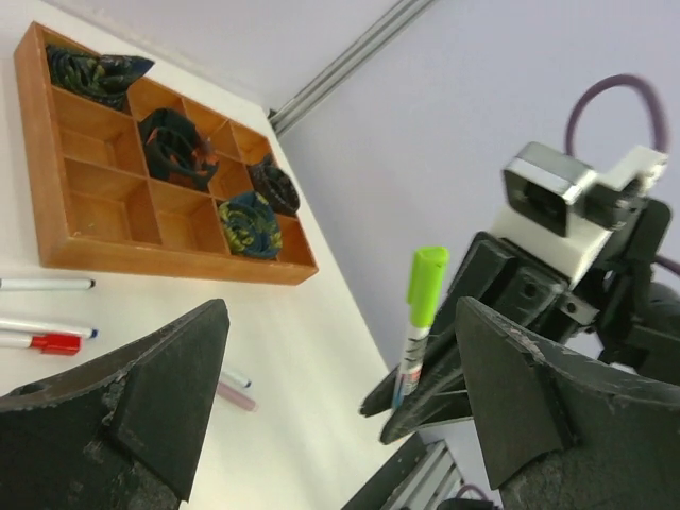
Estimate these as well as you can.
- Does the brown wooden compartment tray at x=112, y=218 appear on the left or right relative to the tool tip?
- Left.
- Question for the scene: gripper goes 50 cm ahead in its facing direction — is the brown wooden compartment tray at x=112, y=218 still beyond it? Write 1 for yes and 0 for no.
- 0
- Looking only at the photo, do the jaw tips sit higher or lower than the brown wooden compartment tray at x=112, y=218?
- Lower.
